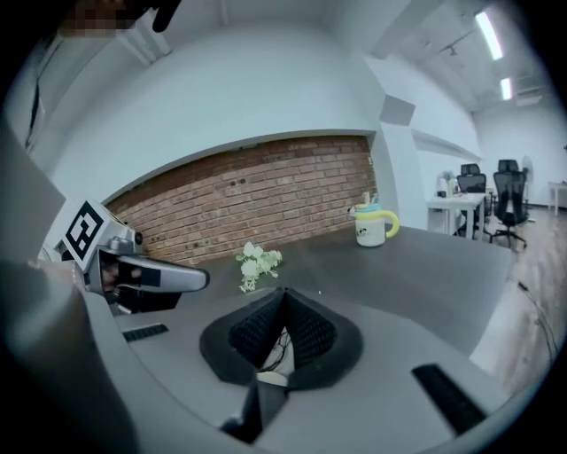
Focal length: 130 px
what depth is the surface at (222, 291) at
Its depth is about 39 cm.

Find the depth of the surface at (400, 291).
22 cm, roughly.

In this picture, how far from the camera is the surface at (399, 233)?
The surface at (399, 233) sits about 51 cm away.

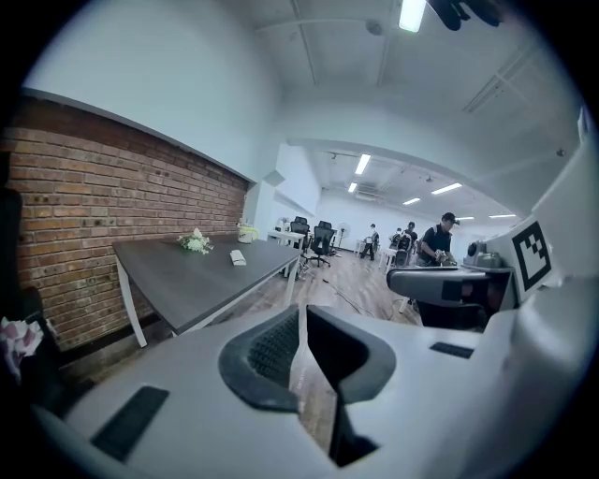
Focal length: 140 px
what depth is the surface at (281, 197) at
Its depth is about 282 cm.

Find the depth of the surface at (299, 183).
330 cm, roughly.

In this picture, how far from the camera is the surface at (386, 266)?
The surface at (386, 266) sits about 417 cm away.

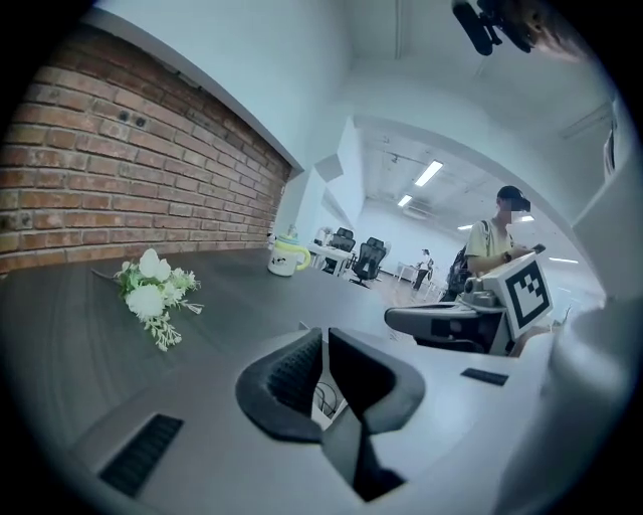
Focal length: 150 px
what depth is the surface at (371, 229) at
Its depth is about 492 cm.

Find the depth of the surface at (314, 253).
204 cm, roughly.

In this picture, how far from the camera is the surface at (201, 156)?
The surface at (201, 156) sits about 50 cm away.

